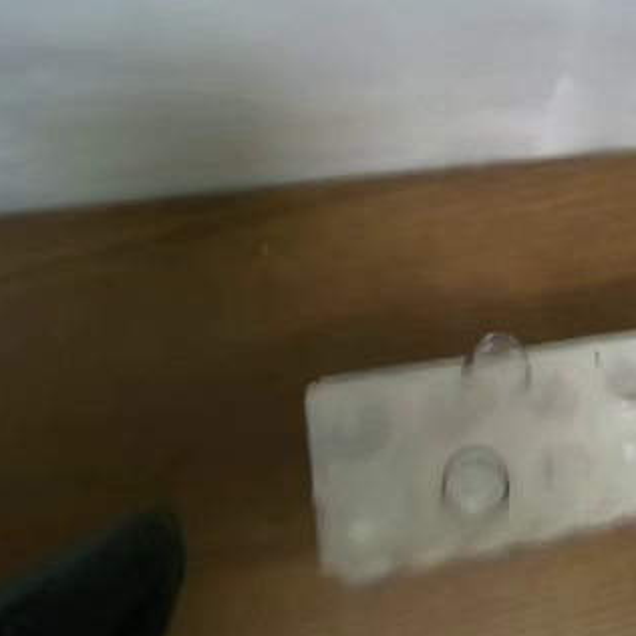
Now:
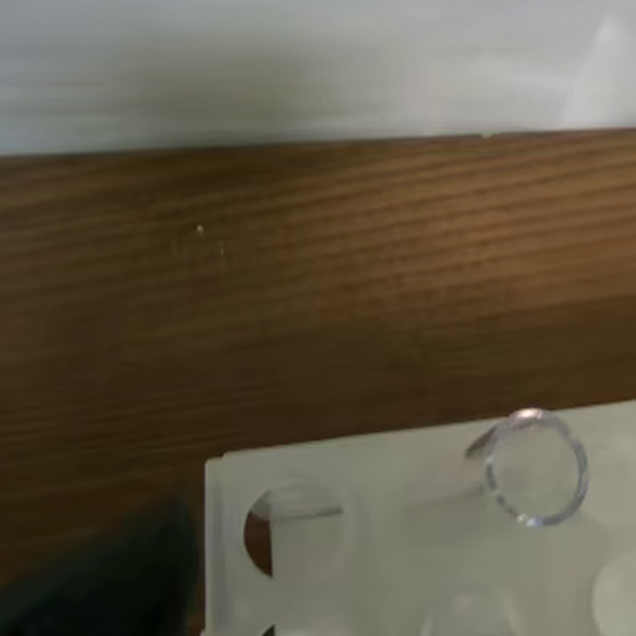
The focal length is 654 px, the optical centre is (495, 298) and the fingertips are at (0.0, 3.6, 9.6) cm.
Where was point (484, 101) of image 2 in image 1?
[474, 140]
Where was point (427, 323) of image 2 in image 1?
[438, 311]
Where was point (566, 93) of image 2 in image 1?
[538, 131]
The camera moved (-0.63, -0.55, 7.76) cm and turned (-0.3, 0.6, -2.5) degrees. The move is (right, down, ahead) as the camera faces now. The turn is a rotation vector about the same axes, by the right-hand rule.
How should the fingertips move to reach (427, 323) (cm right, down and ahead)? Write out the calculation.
In image 1: (438, 311)
Lens distortion: small
Corrected for the turn = (438, 311) rotated by (0.3, -0.6, 2.5) degrees = (431, 305)
Shift in y = 305 - 323 = -18 px
Pixels from centre = 305 - 298 = 7 px
Depth = (focal length * move down - pixels from centre * move ahead) / shift = (654 * (-0.55) - 7 * 7.76) / (-18) = (-359.7 - 54.32) / (-18) = -414.02 / (-18) = 23.0 cm
Right of the camera = (x - centre x) * depth / focal length = (427 - 495) * 23.0 / 654 = -2.4 cm
Down from the camera = (y - centre y) * depth / focal length = (323 - 298) * 23.0 / 654 = 0.9 cm
From the fingertips = (right, down, depth) - fingertips = (-2.4, 0.9, 23.0) - (0.0, 3.6, 9.6) = (-2.4, -2.7, 13.4) cm
Between the fingers? no
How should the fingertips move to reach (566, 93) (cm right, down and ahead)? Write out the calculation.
In image 1: (538, 131)
Lens distortion: small
Corrected for the turn = (538, 131) rotated by (0.3, -0.6, 2.5) degrees = (539, 129)
Shift in y = 129 - 93 = 36 px
Pixels from centre = 129 - 298 = -169 px
Depth = (focal length * move down - pixels from centre * move ahead) / shift = (654 * (-0.55) - (-169) * 7.76) / 36 = (-359.7 - (-1311.44)) / 36 = 951.74 / 36 = 26.4 cm
Right of the camera = (x - centre x) * depth / focal length = (566 - 495) * 26.4 / 654 = 2.9 cm
Down from the camera = (y - centre y) * depth / focal length = (93 - 298) * 26.4 / 654 = -8.3 cm
From the fingertips = (right, down, depth) - fingertips = (2.9, -8.3, 26.4) - (0.0, 3.6, 9.6) = (2.9, -11.9, 16.8) cm
Between the fingers? no
